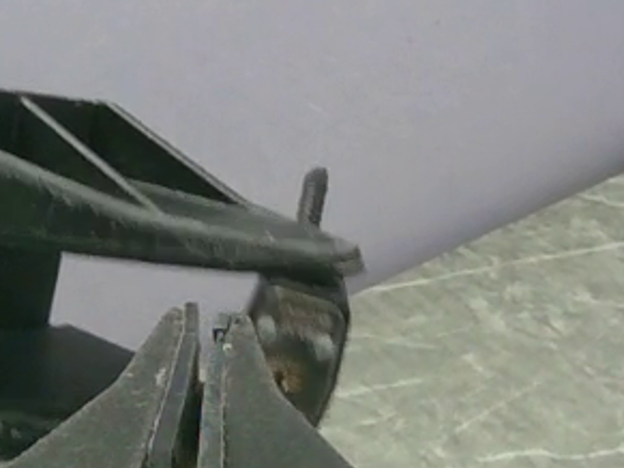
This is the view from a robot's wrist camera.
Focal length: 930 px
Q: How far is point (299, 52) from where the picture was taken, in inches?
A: 30.0in
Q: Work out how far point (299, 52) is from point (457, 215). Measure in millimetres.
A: 252mm
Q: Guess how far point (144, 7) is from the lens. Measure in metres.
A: 0.689m
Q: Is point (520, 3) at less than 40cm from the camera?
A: nope
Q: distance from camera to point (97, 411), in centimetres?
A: 9.9cm
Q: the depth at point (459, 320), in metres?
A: 0.793m
